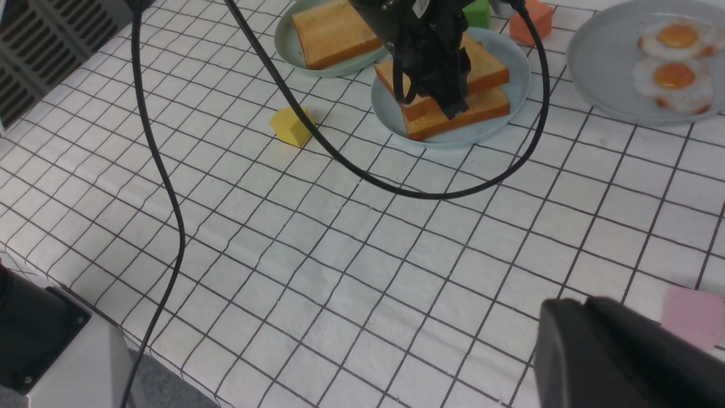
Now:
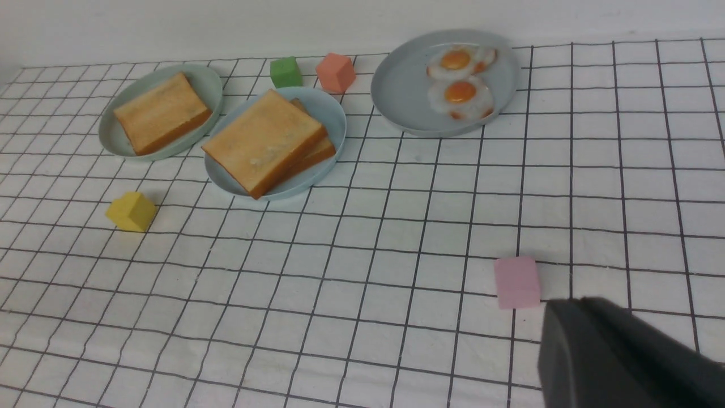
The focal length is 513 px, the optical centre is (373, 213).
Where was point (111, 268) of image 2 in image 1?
[264, 174]
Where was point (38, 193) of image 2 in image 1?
[209, 82]
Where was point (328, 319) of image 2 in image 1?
[462, 290]
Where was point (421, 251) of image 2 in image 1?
[582, 249]
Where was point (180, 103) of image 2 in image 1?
[358, 22]
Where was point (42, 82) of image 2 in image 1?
out of view
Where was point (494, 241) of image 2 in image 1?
[673, 261]
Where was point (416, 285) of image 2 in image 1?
[567, 284]
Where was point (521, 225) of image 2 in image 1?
[711, 253]
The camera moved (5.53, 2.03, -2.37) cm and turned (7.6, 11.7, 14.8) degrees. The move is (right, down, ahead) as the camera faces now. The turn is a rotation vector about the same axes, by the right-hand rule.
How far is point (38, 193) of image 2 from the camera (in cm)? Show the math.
Match in image 1: (209, 82)
Lens distortion: small
Without the rotation = (209, 82) rotated by (-7.6, -11.7, -14.8) degrees = (67, 206)
Shift in x = 67 - 38 = 29 px
Pixels from centre = 67 - 373 = -306 px
Depth = (focal length * move right - pixels from centre * move ahead) / shift = (513 * 5.53 - (-306) * (-2.37)) / 29 = (2836.89 - 725.22) / 29 = 2111.67 / 29 = 72.8 cm
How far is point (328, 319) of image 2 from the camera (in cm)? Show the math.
Match in image 1: (462, 290)
Lens distortion: small
Without the rotation = (462, 290) rotated by (-7.6, -11.7, -14.8) degrees = (384, 346)
Shift in x = 384 - 328 = 56 px
Pixels from centre = 384 - 373 = 11 px
Depth = (focal length * move right - pixels from centre * move ahead) / shift = (513 * 5.53 - 11 * (-2.37)) / 56 = (2836.89 - (-26.07)) / 56 = 2862.96 / 56 = 51.1 cm
